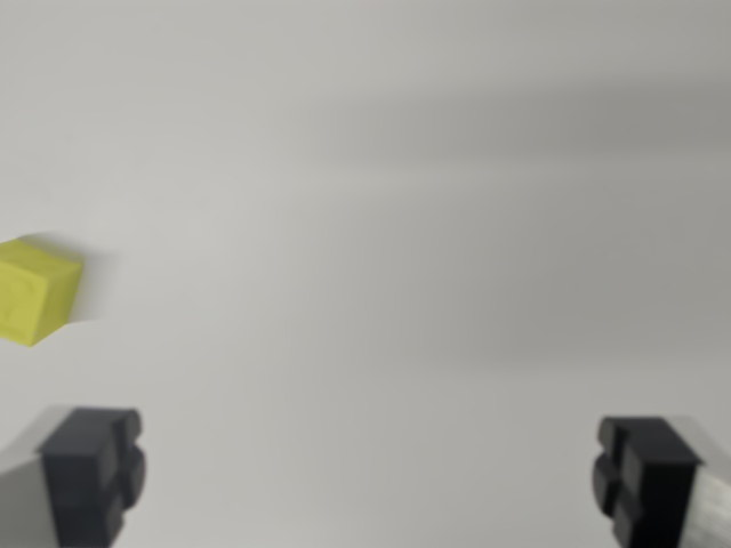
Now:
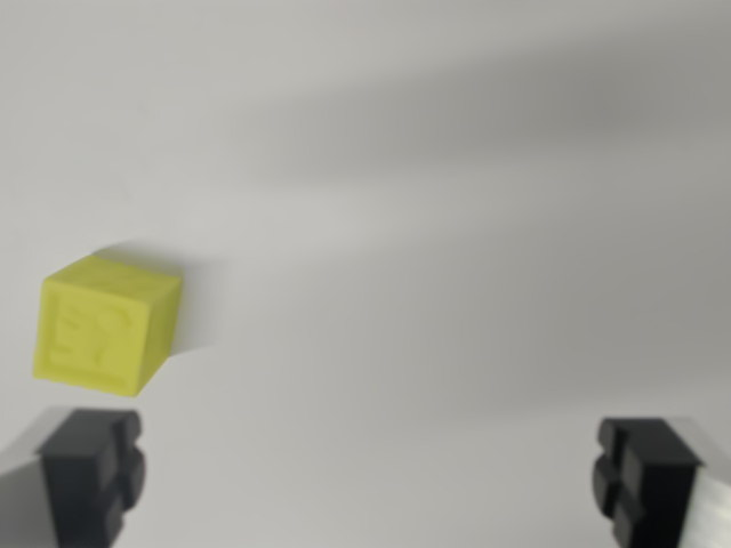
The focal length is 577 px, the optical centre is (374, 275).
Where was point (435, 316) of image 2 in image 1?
[276, 316]
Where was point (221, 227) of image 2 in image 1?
[118, 230]
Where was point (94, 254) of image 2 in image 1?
[18, 238]
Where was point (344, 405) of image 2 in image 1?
[200, 377]
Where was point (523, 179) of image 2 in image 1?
[347, 223]
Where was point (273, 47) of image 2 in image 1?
[170, 105]
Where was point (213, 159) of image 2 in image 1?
[117, 179]
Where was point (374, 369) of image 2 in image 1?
[226, 351]
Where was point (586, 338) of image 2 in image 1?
[387, 345]
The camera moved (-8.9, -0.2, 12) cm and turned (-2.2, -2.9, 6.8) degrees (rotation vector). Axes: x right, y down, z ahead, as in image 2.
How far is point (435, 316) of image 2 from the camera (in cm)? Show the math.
Match in image 1: (276, 316)
Lens distortion: small
With the camera's turn undone = (276, 316) rotated by (2.2, 2.9, -6.8) degrees = (310, 303)
Shift in x = 310 - 435 = -125 px
Pixels from centre = 310 - 374 = -64 px
Depth = (focal length * move right - pixels from centre * move ahead) / shift = (577 * (-8.9) - (-64) * 12) / (-125) = (-5135.3 - (-768)) / (-125) = -4367.3 / (-125) = 34.9 cm
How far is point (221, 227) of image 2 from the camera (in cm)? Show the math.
Match in image 1: (118, 230)
Lens distortion: small
With the camera's turn undone = (118, 230) rotated by (2.2, 2.9, -6.8) degrees = (147, 237)
Shift in x = 147 - 221 = -74 px
Pixels from centre = 147 - 374 = -227 px
Depth = (focal length * move right - pixels from centre * move ahead) / shift = (577 * (-8.9) - (-227) * 12) / (-74) = (-5135.3 - (-2724)) / (-74) = -2411.3 / (-74) = 32.6 cm
